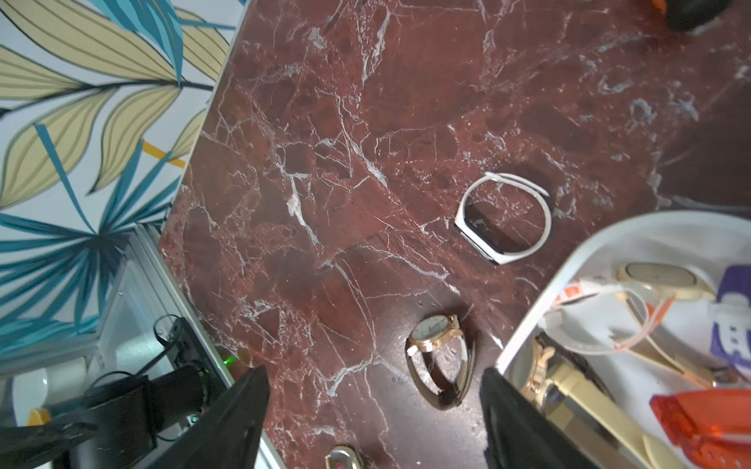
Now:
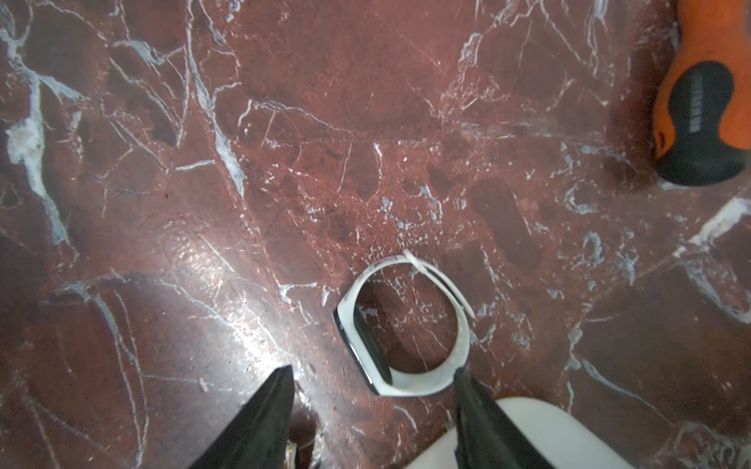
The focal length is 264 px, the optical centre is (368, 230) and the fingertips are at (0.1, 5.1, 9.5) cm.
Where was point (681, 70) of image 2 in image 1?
out of view
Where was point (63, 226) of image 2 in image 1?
[314, 235]
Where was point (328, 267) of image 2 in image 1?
[443, 205]
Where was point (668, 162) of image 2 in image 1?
[670, 19]
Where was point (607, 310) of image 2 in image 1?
[679, 149]
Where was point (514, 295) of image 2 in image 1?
[582, 172]
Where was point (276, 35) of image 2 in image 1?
[380, 101]
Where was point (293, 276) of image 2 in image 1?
[425, 218]
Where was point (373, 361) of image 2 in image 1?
[489, 246]
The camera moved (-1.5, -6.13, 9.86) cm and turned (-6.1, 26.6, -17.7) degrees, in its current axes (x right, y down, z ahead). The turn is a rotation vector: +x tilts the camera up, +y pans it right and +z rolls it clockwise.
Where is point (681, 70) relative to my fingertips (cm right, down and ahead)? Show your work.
Same point in image 1: out of view, so can't triangulate
Depth ≈ 12.2 cm
Right of the camera ≈ 14.5 cm
Down from the camera ≈ -6.9 cm
From the fingertips = (right, down, depth) - fingertips = (14.5, -6.9, 12.2) - (0.1, 5.1, 9.5) = (14.4, -12.0, 2.7) cm
Between the fingers? no
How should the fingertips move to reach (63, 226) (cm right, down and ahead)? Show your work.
Same point in image 1: (314, 235)
Lens distortion: small
With the camera's turn undone = (314, 235) rotated by (6.1, -26.6, 17.7) degrees = (168, 161)
Parallax in x = 168 - 63 = 105 px
Pixels from centre = 168 - 368 = -200 px
Depth = (focal length * move right - pixels from centre * move ahead) / parallax = (264 * (-1.5) - (-200) * 9.86) / 105 = (-396 - (-1972)) / 105 = 1576 / 105 = 15.0 cm
Right of the camera = (x - centre x) * depth / focal length = (63 - 368) * 15.0 / 264 = -17.3 cm
Down from the camera = (y - centre y) * depth / focal length = (226 - 230) * 15.0 / 264 = -0.2 cm
From the fingertips = (right, down, depth) - fingertips = (-17.3, -0.2, 15.0) - (0.1, 5.1, 9.5) = (-17.4, -5.3, 5.5) cm
Between the fingers? no
